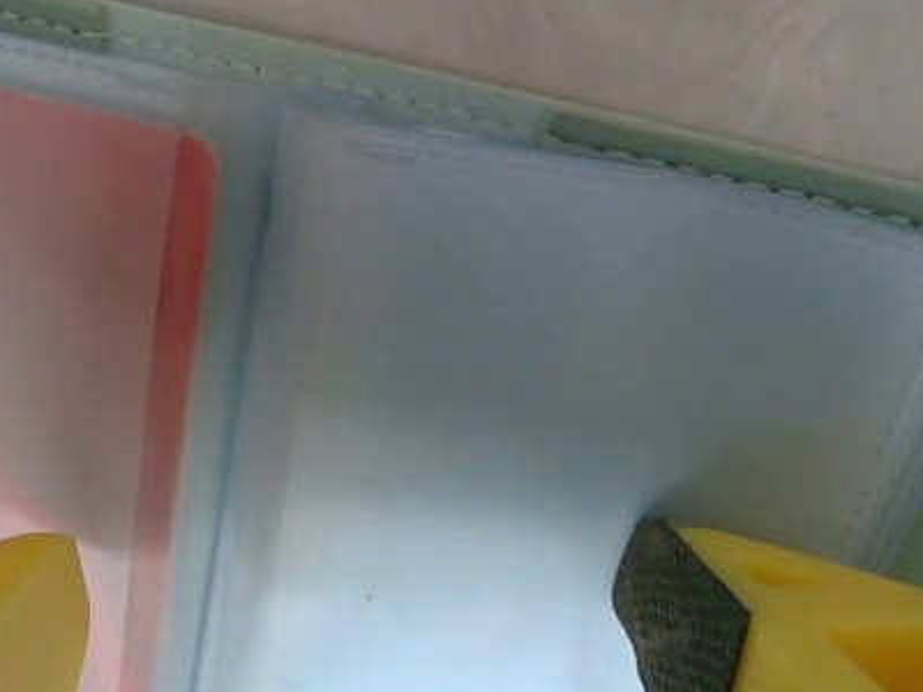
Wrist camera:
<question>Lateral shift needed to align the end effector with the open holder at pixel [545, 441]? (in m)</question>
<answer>right 0.017 meters</answer>
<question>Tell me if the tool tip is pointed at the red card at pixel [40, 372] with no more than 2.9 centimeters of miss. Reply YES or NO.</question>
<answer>NO</answer>
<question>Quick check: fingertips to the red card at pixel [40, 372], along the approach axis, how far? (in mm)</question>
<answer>19 millimeters</answer>
